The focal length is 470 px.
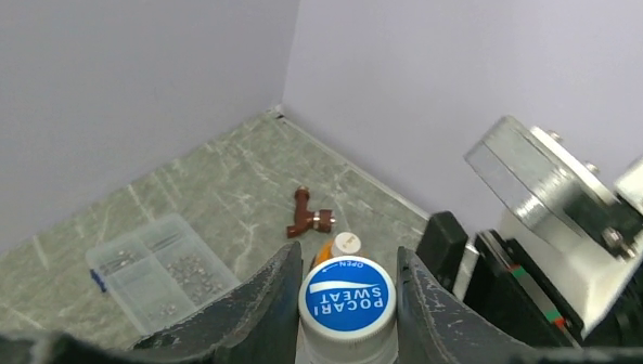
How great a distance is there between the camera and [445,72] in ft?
2.535

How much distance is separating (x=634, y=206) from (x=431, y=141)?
732mm

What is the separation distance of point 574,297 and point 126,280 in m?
0.592

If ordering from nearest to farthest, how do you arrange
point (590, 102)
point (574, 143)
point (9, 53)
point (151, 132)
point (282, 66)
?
point (9, 53) < point (590, 102) < point (574, 143) < point (151, 132) < point (282, 66)

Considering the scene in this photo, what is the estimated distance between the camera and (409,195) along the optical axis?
0.942 m

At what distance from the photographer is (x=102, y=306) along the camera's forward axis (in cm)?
63.5

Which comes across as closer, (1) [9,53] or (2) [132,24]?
(1) [9,53]

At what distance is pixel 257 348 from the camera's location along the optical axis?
71 mm

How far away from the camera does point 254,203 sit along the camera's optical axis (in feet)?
2.678

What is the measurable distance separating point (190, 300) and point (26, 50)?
0.344m

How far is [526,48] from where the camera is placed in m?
0.676

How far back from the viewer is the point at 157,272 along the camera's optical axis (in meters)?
0.656

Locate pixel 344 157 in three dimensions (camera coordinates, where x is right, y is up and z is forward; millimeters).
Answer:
(49, 49, 951)

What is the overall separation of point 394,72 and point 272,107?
299mm

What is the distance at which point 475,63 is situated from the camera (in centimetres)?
73.5

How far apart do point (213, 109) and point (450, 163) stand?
1.438 feet

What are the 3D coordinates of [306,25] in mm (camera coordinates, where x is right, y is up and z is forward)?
(-26, 294, 900)

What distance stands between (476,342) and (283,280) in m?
0.048

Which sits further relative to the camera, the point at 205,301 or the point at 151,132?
the point at 151,132

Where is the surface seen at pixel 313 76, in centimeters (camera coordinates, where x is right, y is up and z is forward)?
(-1.2, 20.9, 94.7)

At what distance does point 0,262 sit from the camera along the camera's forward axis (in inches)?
25.65

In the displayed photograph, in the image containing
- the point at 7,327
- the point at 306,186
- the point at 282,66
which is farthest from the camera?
the point at 282,66

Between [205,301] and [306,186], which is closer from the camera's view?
[205,301]
